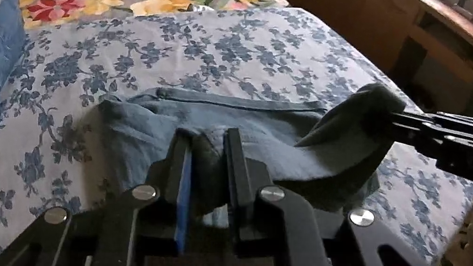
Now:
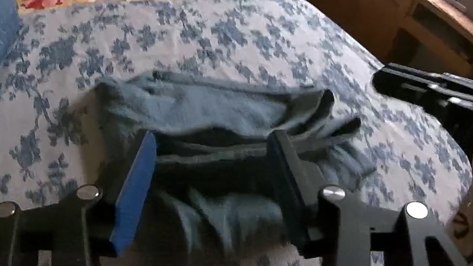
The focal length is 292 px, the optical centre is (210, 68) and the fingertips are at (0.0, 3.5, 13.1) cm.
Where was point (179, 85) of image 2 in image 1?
[182, 103]
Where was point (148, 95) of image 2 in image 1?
[150, 113]
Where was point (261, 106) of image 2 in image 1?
[264, 123]
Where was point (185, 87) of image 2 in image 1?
[188, 105]
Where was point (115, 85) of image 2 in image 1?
[118, 103]
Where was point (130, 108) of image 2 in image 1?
[132, 126]
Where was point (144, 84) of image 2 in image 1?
[147, 102]
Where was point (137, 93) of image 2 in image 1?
[140, 112]
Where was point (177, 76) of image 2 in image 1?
[180, 93]
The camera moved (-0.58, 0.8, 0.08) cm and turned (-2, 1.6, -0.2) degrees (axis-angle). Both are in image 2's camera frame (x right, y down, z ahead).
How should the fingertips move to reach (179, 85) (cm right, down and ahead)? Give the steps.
Same point in image 1: (182, 103)
Lens distortion: small
With the camera's turn undone = (182, 103) rotated by (2, -1.6, 0.2) degrees = (174, 93)
Disparity in y = 93 - 85 = 8 px, too small to triangulate
Depth by eye ≈ 28.9 cm
Right of the camera = (x - centre x) * depth / focal length = (179 - 210) * 28.9 / 292 = -3.1 cm
Down from the camera = (y - centre y) * depth / focal length = (85 - 68) * 28.9 / 292 = 1.7 cm
Offset = (right, down, depth) - fingertips = (-3.1, 1.7, 28.9) - (0.0, 3.5, 13.1) = (-3.1, -1.8, 15.8) cm
Would the fingertips close on that exact spot? no
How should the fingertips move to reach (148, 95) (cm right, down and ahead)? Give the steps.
Same point in image 1: (150, 113)
Lens distortion: small
With the camera's turn undone = (150, 113) rotated by (2, -1.6, 0.2) degrees = (142, 103)
Disparity in y = 103 - 95 = 8 px, too small to triangulate
Depth by eye ≈ 26.7 cm
Right of the camera = (x - centre x) * depth / focal length = (148 - 210) * 26.7 / 292 = -5.7 cm
Down from the camera = (y - centre y) * depth / focal length = (95 - 68) * 26.7 / 292 = 2.5 cm
Offset = (right, down, depth) - fingertips = (-5.7, 2.5, 26.7) - (0.0, 3.5, 13.1) = (-5.7, -1.0, 13.6) cm
Would the fingertips close on that exact spot? no
